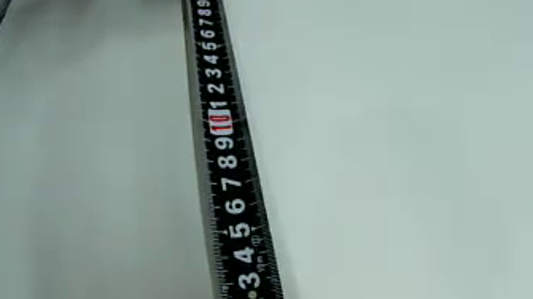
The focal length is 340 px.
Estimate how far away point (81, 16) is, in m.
0.20
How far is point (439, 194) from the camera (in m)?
0.15
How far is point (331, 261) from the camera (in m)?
0.14
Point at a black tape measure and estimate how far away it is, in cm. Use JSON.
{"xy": [241, 248], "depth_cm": 11.7}
